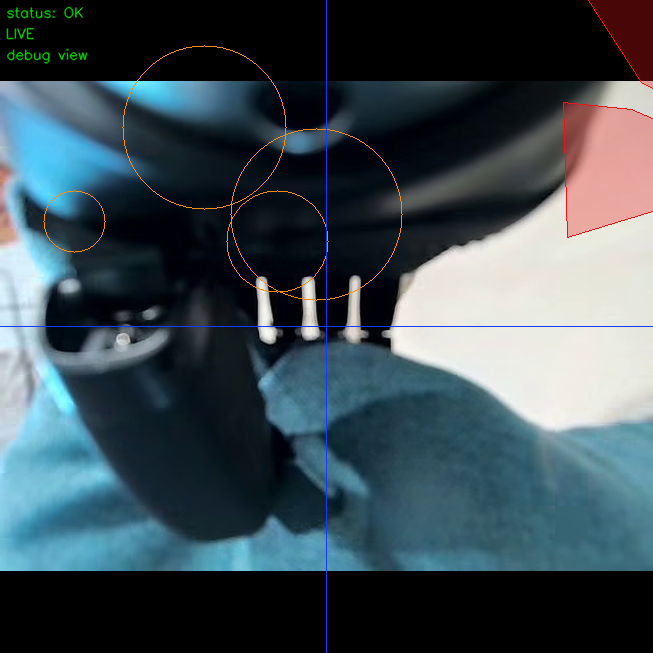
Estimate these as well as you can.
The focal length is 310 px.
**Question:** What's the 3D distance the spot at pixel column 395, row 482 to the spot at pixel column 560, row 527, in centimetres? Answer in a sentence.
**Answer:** It comes to 4.8 cm.

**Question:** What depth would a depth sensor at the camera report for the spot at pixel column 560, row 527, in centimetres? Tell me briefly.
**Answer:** Looks like 8.4 cm.

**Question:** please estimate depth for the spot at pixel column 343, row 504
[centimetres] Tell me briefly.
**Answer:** 7.8 cm, roughly.

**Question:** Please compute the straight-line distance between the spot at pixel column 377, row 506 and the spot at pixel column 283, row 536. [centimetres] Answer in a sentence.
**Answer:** I get 2.5 cm.

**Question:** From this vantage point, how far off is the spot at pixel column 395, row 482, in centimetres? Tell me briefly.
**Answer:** Looks like 8.2 cm.

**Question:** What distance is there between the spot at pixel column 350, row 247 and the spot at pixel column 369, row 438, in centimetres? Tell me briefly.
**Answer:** roughly 5.2 cm

